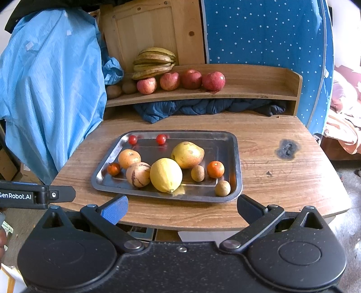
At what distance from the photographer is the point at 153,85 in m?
0.495

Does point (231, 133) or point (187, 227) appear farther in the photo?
point (231, 133)

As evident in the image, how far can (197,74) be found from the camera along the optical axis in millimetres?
476

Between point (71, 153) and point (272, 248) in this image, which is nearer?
point (272, 248)

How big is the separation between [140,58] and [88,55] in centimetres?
19.5

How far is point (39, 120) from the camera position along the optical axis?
1.155ft

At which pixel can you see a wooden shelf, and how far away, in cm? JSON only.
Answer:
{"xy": [248, 90], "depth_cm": 46.6}

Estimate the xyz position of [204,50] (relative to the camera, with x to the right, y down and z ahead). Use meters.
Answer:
(0.075, -0.348, 0.484)

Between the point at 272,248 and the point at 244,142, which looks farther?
the point at 244,142

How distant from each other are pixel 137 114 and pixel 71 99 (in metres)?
0.238

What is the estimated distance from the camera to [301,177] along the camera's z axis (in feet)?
0.916

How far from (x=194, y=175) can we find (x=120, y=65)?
474mm

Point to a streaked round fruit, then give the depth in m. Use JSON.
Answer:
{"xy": [138, 174], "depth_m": 0.293}

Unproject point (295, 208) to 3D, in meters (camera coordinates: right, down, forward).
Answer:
(0.196, 0.093, 0.234)

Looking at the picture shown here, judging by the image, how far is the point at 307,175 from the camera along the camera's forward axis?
0.280 m

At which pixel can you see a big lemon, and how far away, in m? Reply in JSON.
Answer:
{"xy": [166, 174], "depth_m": 0.274}

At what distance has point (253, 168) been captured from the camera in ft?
1.048

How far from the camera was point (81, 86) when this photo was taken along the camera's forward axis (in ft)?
1.460

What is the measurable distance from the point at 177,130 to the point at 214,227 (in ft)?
0.857

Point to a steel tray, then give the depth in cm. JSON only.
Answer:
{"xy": [236, 158], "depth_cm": 32.9}

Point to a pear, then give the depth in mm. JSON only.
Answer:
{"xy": [187, 155], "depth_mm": 308}

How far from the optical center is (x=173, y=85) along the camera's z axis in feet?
1.626
